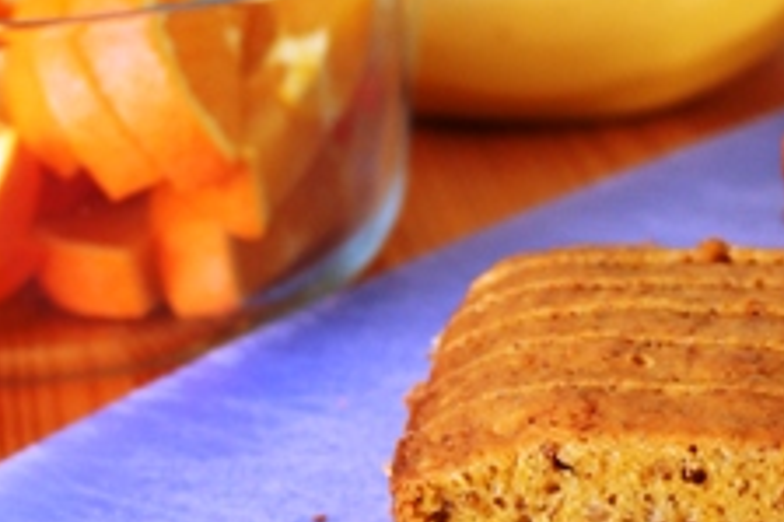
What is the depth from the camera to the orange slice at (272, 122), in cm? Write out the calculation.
Edge pixels: (311, 32), (170, 220)
True span across the view ≈ 4.6 cm
Apparent span = √((311 − 170)² + (220 − 32)²) = 235 px
Focal length ≈ 5030 px
Depth = focal length × true span / apparent span = 5030 × 4.6 / 235 = 98.5 cm
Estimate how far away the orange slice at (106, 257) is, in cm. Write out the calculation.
Edge pixels: (98, 196), (99, 319)
True span across the view ≈ 2.4 cm
Apparent span = √((99 − 98)² + (319 − 196)²) = 123 px
Depth = focal length × true span / apparent span = 5030 × 2.4 / 123 = 98.1 cm
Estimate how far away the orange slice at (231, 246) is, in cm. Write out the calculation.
Edge pixels: (156, 260), (341, 216)
True span across the view ≈ 3.8 cm
Apparent span = √((341 − 156)² + (260 − 216)²) = 190 px
Depth = focal length × true span / apparent span = 5030 × 3.8 / 190 = 100.6 cm
